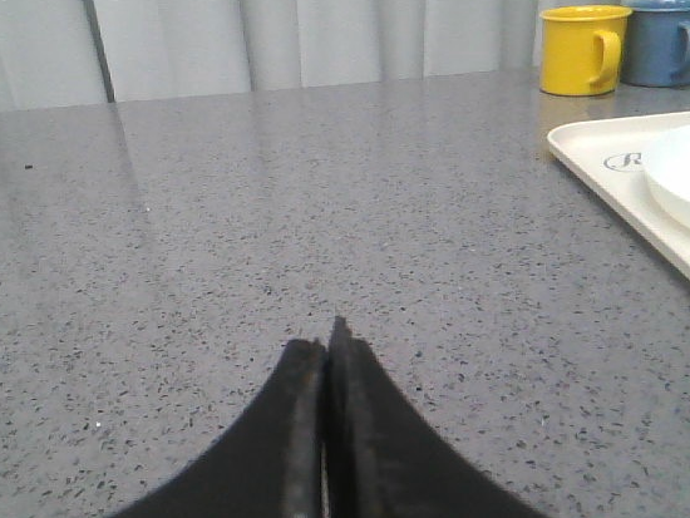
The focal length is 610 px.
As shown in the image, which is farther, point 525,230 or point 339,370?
point 525,230

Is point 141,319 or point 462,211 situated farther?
point 462,211

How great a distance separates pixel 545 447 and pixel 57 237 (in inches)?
11.67

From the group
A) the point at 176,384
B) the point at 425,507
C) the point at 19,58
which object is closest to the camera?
the point at 425,507

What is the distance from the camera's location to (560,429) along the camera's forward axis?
20.3 centimetres

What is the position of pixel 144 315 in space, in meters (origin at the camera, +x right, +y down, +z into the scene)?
(-0.092, 0.026, 0.281)

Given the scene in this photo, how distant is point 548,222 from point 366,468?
0.287 metres

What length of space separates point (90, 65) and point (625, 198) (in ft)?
1.827

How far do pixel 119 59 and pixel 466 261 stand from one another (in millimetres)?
506

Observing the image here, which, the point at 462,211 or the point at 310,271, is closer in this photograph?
the point at 310,271

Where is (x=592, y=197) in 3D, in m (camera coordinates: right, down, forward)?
(0.144, -0.036, 0.363)

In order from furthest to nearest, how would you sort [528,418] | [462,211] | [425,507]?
[462,211], [528,418], [425,507]

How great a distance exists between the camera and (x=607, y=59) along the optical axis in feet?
1.739

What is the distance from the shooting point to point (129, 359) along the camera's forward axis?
251 mm

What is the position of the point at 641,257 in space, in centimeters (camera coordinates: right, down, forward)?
(14.1, -0.1, 29.8)

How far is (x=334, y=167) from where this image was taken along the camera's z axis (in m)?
0.443

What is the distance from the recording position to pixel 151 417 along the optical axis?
0.723 feet

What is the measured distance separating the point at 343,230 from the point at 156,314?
115 mm

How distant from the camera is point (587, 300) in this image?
26.8 centimetres

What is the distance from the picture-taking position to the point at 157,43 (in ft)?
2.117

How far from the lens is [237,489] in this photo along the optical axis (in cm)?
6.9

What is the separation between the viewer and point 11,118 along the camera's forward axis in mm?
643
